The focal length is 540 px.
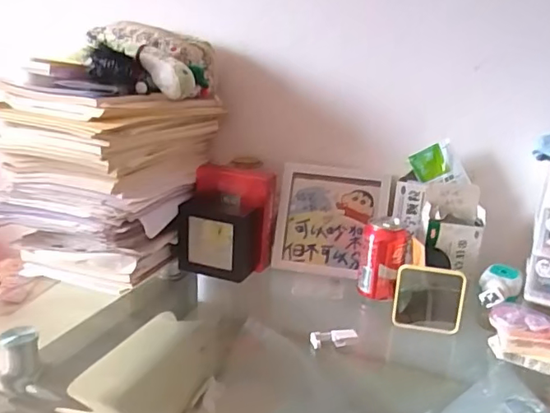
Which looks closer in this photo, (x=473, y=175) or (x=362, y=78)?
(x=473, y=175)

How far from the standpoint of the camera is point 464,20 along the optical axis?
791 millimetres

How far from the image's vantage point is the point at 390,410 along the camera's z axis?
35.20 inches

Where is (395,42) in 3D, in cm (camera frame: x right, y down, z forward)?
(18.5, -25.3, 81.7)

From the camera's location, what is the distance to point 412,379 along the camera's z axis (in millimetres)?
880

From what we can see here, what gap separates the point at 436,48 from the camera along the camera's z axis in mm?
826

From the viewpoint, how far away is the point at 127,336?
31.34 inches

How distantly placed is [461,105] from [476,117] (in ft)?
0.116

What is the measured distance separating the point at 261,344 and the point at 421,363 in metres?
0.287

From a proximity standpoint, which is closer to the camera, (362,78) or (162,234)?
(162,234)

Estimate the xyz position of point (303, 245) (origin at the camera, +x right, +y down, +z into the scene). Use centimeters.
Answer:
(4.6, 6.3, 85.6)

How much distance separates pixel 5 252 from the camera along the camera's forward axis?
1230mm

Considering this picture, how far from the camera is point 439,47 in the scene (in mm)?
824

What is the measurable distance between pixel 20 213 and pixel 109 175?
153mm

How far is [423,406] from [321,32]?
619mm

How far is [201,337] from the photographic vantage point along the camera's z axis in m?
0.970

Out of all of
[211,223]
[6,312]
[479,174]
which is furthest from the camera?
[6,312]

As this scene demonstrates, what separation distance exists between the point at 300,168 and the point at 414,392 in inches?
16.38

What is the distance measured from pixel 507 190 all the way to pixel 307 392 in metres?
0.493

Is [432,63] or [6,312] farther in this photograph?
[6,312]

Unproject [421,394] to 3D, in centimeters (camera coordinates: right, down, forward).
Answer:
(24.1, 31.0, 87.1)

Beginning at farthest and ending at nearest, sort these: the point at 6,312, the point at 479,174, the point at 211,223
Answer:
1. the point at 6,312
2. the point at 211,223
3. the point at 479,174

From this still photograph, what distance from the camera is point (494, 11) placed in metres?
0.781
